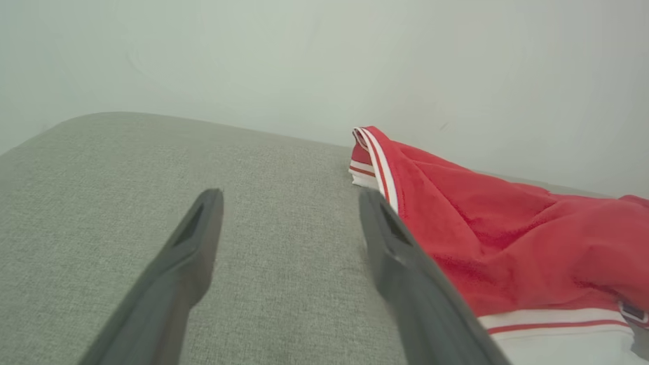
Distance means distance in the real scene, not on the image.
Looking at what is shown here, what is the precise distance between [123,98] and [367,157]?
51.7 cm

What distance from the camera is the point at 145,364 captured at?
57 mm

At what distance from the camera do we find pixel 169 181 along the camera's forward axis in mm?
308

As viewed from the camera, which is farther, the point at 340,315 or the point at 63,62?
the point at 63,62

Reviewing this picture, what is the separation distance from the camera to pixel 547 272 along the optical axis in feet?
0.826

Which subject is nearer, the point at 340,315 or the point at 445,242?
the point at 340,315

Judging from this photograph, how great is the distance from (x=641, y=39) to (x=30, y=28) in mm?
1053

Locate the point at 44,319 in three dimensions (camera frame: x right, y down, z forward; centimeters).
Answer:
(-16.3, 8.1, 17.5)

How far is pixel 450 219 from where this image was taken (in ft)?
0.912

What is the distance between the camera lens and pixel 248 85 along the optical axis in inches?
24.13

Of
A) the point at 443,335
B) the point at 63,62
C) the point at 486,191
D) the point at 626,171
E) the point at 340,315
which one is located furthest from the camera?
the point at 626,171

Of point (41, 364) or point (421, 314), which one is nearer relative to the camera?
point (421, 314)

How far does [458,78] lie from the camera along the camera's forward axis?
620mm

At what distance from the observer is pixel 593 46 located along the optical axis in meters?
0.604

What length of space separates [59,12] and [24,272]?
0.568 m

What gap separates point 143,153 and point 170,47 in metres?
0.322

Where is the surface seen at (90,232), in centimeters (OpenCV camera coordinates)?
(-17.7, 3.8, 23.6)

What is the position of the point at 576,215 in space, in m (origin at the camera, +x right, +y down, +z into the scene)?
(0.205, 0.027, 0.300)

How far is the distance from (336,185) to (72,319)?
0.830ft

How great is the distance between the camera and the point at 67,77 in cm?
59.0

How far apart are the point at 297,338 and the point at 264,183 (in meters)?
0.168

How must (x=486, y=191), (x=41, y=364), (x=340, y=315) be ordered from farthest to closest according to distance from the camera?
(x=486, y=191) > (x=340, y=315) > (x=41, y=364)

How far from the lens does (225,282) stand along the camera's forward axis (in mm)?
223
